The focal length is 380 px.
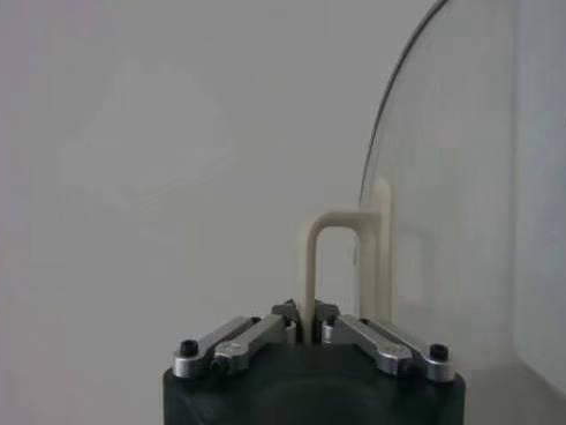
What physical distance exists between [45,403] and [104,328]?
173 millimetres

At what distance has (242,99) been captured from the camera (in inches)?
22.16

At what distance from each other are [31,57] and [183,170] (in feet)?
0.92

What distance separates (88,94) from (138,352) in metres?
0.40

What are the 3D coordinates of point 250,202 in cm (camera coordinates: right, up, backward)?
(-4.8, 1.5, -57.5)

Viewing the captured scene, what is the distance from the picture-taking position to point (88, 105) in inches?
22.31

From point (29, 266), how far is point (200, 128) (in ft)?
1.13

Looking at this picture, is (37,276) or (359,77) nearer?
(359,77)

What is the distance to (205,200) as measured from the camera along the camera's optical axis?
22.85 inches

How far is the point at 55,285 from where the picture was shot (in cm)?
59.8

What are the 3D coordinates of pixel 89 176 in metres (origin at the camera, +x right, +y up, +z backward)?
(-0.295, 0.055, -0.581)

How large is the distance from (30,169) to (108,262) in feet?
0.61

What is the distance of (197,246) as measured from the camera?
588mm

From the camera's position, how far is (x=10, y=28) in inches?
22.08

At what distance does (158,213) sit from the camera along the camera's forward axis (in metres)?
0.59

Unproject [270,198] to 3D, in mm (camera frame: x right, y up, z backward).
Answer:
(-19, 22, -571)

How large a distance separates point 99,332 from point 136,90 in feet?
1.24

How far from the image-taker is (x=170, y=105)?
0.56m

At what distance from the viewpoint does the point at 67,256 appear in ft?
1.95

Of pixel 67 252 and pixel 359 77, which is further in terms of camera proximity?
pixel 67 252
